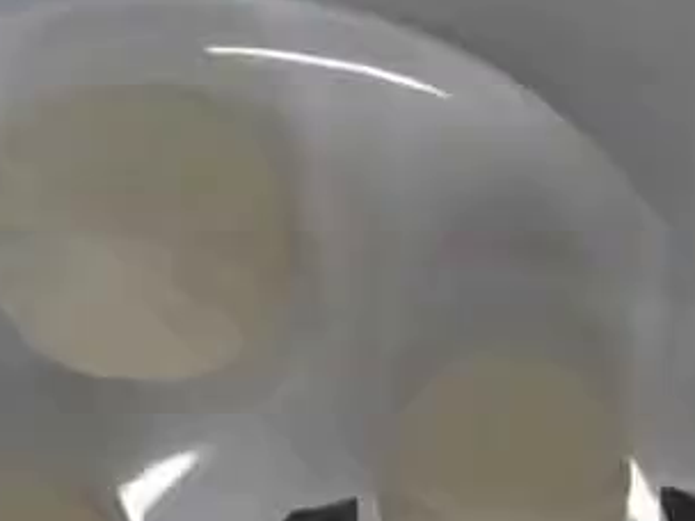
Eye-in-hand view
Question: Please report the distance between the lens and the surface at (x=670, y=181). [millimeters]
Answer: about 238 mm

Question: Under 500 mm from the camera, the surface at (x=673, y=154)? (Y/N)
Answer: Y

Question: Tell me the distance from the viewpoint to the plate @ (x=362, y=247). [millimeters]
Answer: about 231 mm

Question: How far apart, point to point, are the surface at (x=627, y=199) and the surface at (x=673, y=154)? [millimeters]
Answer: about 28 mm

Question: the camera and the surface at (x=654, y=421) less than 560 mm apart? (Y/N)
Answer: Y

